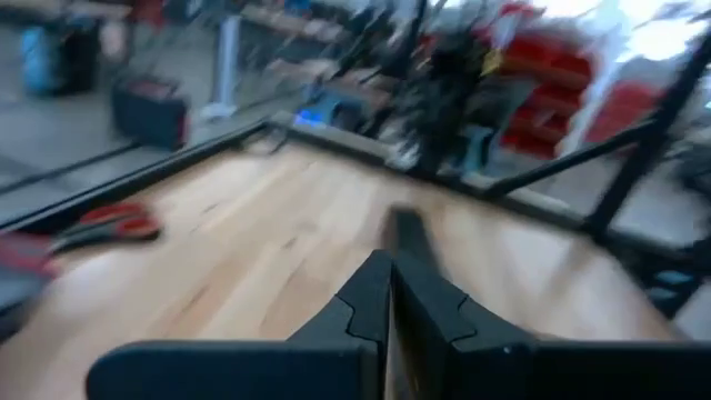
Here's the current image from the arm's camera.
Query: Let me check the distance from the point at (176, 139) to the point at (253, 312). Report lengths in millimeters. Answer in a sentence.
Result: A straight line from the point at (176, 139) to the point at (253, 312) would be 2615 millimeters long.
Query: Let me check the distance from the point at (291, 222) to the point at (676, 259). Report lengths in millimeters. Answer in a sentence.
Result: A straight line from the point at (291, 222) to the point at (676, 259) would be 771 millimeters long.
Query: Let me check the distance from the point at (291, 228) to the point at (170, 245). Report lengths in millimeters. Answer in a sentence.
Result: A straight line from the point at (291, 228) to the point at (170, 245) would be 143 millimeters long.
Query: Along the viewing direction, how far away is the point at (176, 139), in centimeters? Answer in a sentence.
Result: The camera is separated from the point at (176, 139) by 257.2 centimeters.
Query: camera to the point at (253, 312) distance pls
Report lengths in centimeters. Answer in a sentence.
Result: The distance from the camera to the point at (253, 312) is 32.4 centimeters.
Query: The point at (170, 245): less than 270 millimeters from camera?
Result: No.
